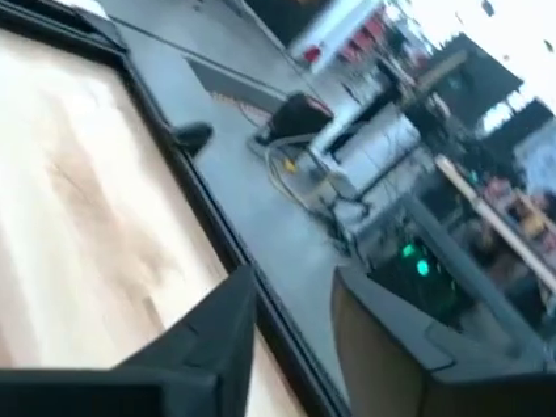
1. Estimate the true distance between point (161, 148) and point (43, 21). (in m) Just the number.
0.19
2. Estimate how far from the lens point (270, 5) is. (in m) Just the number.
5.26
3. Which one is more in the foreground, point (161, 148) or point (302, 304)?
point (161, 148)
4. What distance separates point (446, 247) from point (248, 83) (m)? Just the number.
2.27
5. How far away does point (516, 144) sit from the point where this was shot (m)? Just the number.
3.15
